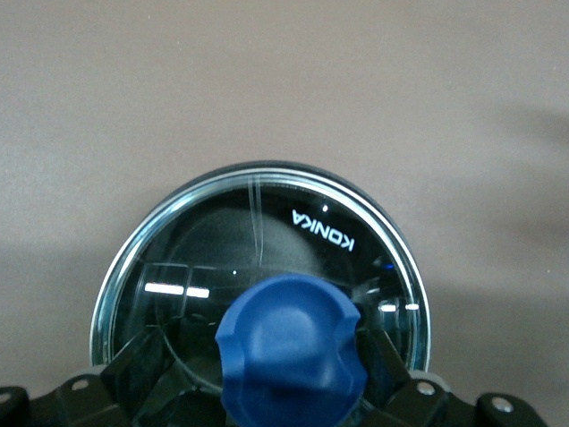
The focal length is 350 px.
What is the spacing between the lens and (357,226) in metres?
0.18

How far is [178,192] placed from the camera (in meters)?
0.17

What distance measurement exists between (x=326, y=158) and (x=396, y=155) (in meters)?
0.06

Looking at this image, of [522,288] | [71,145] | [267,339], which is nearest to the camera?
[267,339]

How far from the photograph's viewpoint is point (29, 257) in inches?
9.27

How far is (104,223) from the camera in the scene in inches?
9.64

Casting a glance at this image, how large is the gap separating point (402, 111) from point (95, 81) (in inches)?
9.42

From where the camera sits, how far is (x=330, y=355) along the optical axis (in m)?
0.13

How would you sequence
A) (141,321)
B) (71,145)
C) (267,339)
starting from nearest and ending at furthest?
(267,339) → (141,321) → (71,145)

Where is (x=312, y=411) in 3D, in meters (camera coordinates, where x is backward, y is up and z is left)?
(-0.130, -0.075, -0.011)

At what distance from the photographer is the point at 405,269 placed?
0.18 metres

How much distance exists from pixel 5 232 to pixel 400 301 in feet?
0.85

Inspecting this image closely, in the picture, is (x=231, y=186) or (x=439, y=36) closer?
(x=231, y=186)

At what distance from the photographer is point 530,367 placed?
0.949 ft

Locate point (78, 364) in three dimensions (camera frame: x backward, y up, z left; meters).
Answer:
(-0.235, -0.104, 0.141)

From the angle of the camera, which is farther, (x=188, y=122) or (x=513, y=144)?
(x=513, y=144)

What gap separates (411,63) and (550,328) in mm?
259

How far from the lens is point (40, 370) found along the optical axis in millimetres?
231

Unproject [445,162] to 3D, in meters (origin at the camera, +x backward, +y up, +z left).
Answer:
(-0.292, 0.043, -0.136)

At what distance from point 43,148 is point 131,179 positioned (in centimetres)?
6.3

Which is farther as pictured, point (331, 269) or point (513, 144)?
point (513, 144)

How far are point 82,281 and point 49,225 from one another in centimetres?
4.5

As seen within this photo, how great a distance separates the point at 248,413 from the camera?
5.01 inches
